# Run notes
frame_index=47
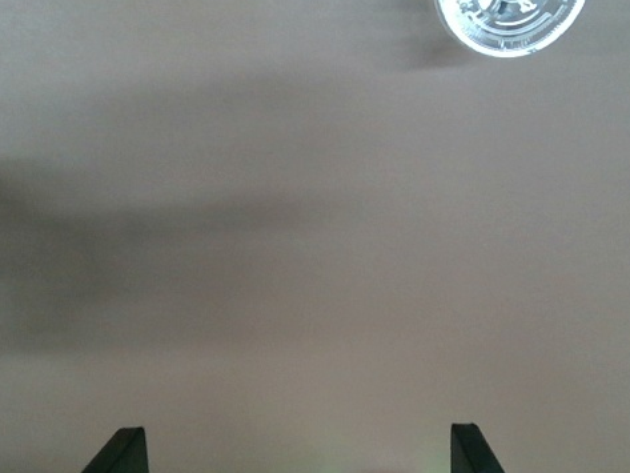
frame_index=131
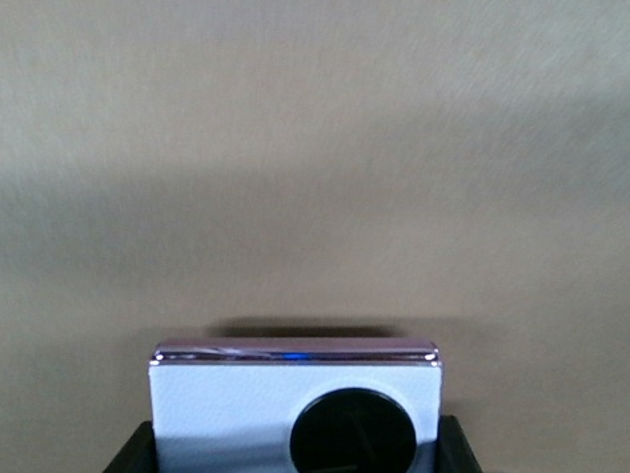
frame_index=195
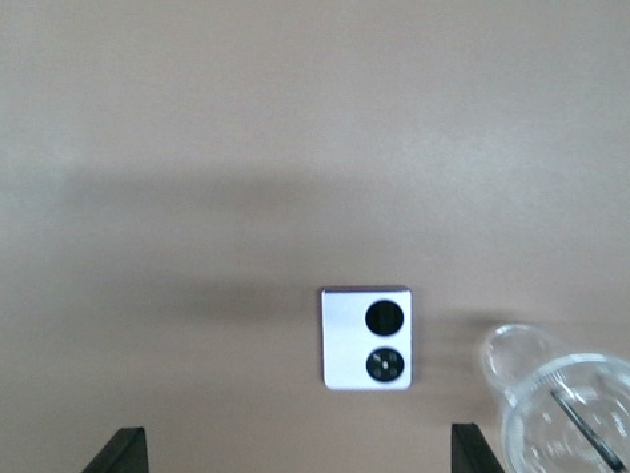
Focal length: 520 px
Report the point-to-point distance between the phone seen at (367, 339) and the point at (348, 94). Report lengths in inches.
About 8.0 in.
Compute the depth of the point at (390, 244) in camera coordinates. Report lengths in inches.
About 17.0 in.
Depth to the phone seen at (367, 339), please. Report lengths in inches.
About 17.0 in.
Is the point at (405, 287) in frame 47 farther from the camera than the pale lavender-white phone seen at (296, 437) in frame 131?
Yes.
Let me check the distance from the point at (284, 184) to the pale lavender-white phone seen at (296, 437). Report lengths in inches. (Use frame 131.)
About 2.7 in.
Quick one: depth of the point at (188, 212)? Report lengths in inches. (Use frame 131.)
About 5.8 in.
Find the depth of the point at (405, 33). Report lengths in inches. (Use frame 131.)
About 5.5 in.
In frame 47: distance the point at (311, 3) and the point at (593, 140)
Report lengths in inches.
About 11.9 in.
